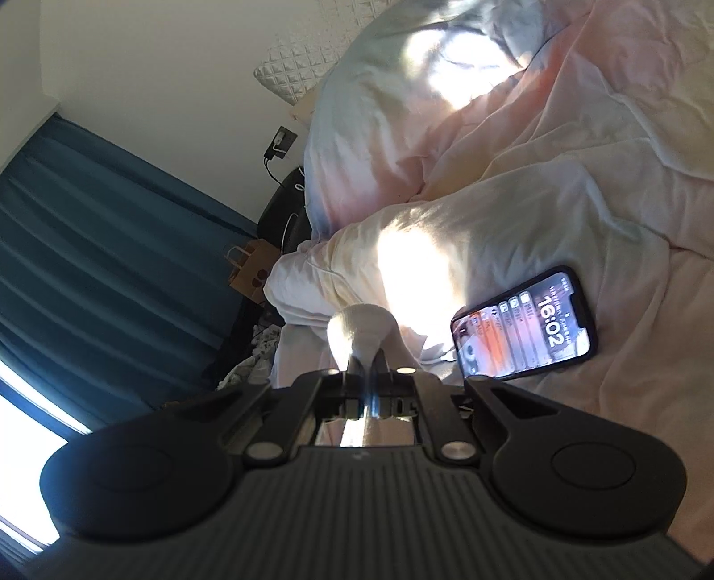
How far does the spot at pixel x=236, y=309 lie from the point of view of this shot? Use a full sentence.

The z-distance from the camera to the spot at pixel x=236, y=309 is 65.4 inches.

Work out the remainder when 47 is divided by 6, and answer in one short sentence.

The remainder is 5.

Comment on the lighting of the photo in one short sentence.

The room is dim overall, with bright, overexposed patches of light on the bedding and at the window.

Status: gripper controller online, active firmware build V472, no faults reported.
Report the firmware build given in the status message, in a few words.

build V472

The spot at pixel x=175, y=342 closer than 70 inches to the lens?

Yes

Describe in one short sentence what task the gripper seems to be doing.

The gripper seems to be handling a whitish object or piece of fabric over a bed, though the exact task is unclear.

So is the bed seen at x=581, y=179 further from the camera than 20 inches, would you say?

No

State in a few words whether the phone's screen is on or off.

on, showing the lock screen

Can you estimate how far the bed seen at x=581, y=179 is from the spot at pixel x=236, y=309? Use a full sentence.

The bed seen at x=581, y=179 lies at a distance from the spot at pixel x=236, y=309 of about 66.6 inches.

